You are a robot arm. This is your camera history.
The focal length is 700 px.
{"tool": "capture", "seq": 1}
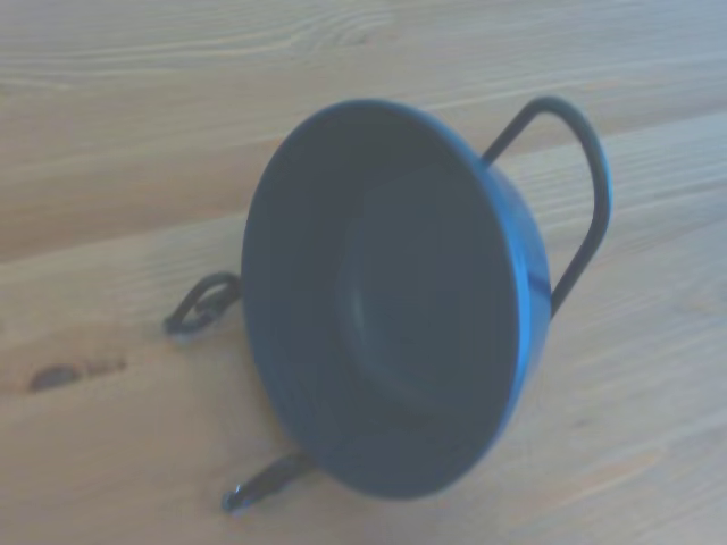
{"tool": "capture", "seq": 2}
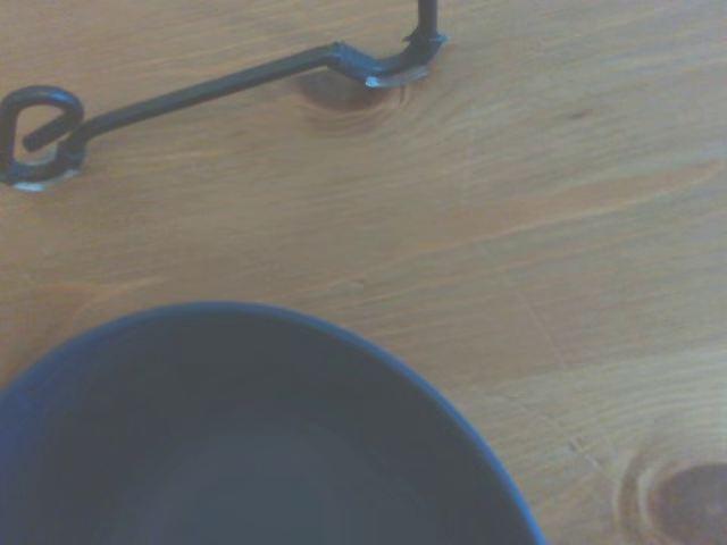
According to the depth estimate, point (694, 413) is 17.0 centimeters from the camera.
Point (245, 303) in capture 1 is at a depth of 28.6 centimeters.
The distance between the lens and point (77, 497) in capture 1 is 26.8 centimeters.
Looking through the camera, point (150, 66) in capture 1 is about 35.1 centimeters away.
